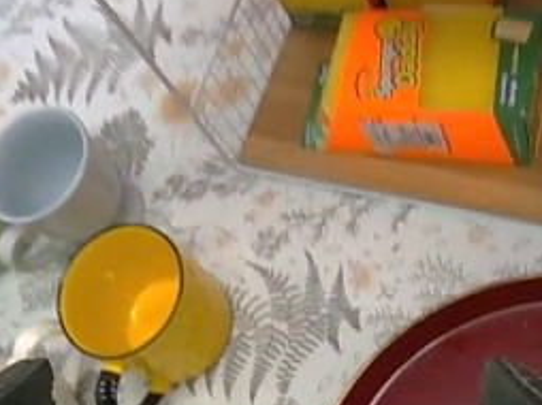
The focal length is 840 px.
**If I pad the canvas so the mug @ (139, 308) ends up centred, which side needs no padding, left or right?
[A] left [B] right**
[B]

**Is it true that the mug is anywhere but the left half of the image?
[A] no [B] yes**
[A]

